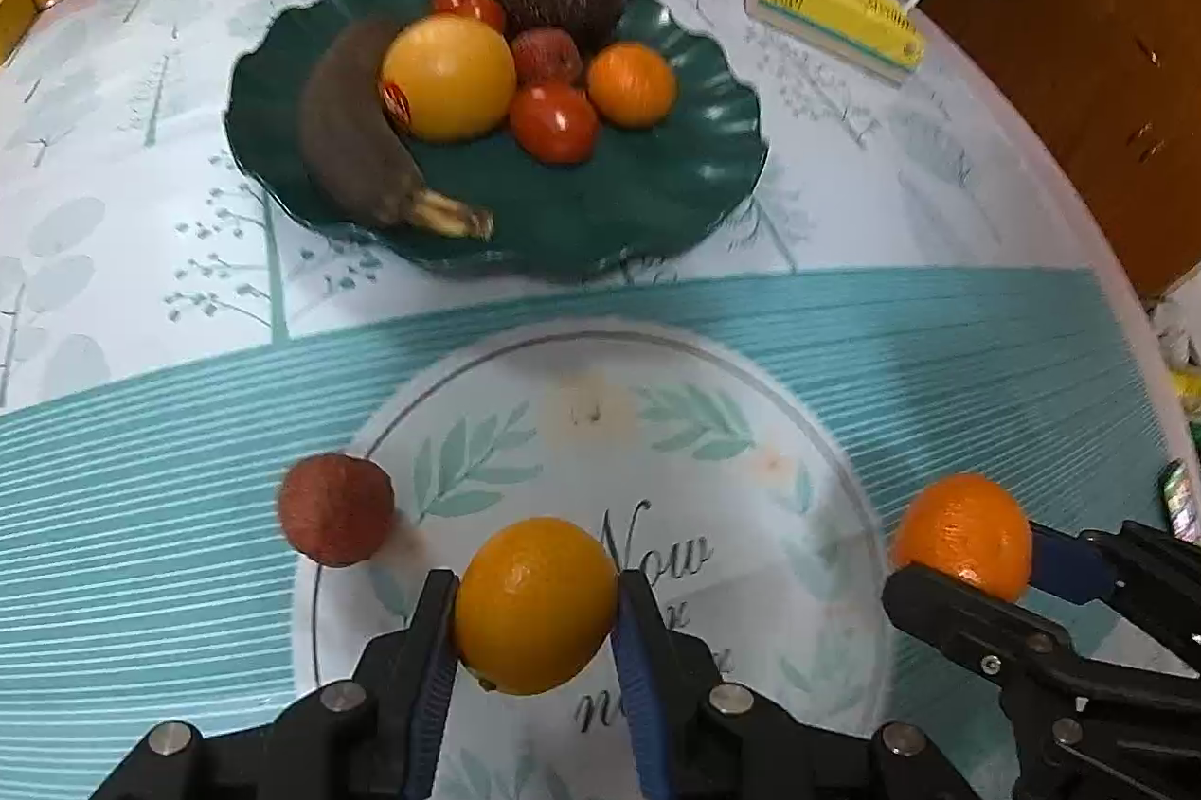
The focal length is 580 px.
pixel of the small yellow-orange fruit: (530,591)
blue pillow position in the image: Not visible.
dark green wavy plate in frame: Yes.
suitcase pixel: Not visible.
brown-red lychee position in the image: (335,511)
